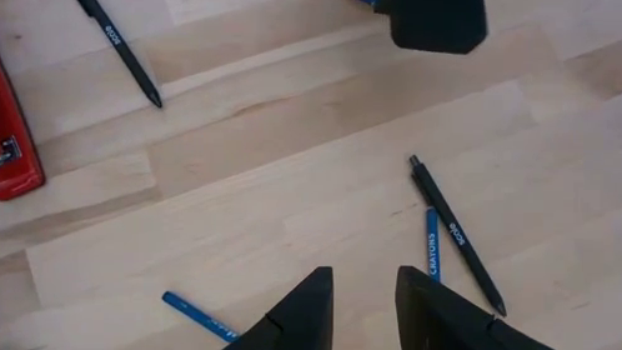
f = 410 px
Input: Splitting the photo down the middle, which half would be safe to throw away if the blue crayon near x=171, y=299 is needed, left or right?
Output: right
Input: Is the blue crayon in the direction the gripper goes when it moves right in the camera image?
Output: no
